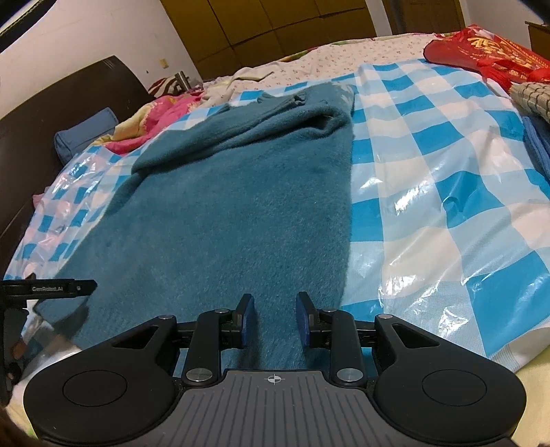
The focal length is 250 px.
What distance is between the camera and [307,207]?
0.224 meters

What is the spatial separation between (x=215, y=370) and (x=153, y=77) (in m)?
2.163

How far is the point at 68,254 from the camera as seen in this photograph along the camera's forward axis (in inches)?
16.36

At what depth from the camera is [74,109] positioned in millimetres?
873

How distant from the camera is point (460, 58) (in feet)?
1.063

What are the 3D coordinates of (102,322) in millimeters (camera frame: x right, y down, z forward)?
(-177, 88, 210)

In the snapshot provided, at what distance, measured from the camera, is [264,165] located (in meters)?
0.304

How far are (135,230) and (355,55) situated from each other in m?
0.845

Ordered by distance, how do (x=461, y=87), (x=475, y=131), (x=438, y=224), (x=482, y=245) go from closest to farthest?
(x=482, y=245)
(x=438, y=224)
(x=475, y=131)
(x=461, y=87)

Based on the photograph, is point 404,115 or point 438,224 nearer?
point 438,224

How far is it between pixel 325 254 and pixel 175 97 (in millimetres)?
1142

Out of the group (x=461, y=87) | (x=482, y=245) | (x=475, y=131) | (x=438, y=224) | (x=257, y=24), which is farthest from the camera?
(x=257, y=24)

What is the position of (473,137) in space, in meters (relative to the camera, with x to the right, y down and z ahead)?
(0.210, -0.106, 0.196)

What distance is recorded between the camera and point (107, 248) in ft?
1.057

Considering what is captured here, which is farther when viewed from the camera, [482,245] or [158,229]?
[158,229]

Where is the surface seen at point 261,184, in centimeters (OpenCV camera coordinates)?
(-1.5, -5.8, 28.1)

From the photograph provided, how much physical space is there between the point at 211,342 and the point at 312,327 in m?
0.040

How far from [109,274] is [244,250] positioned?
18.7 cm

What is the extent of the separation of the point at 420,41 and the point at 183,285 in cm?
104.3

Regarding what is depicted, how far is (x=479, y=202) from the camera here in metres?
0.161

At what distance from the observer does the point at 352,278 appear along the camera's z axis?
0.549 ft

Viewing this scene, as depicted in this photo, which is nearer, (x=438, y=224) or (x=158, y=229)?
(x=438, y=224)

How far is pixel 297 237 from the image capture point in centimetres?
20.3
